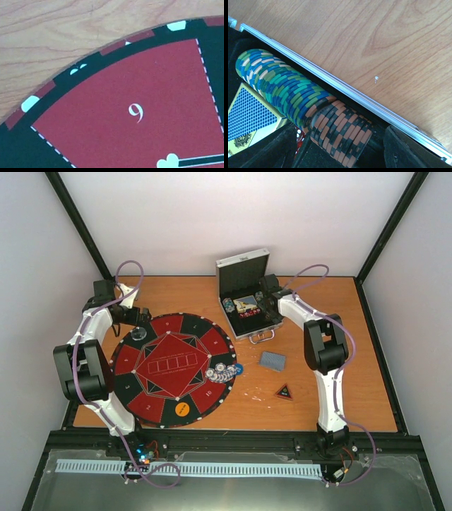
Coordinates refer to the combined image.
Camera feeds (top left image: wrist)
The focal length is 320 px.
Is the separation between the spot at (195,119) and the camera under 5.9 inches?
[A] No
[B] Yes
A
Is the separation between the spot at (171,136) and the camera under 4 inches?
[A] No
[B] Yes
A
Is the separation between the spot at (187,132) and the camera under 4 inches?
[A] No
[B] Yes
A
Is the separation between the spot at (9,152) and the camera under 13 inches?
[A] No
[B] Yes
B
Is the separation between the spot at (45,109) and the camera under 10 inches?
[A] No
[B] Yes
B
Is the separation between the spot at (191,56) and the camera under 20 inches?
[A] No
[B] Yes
B
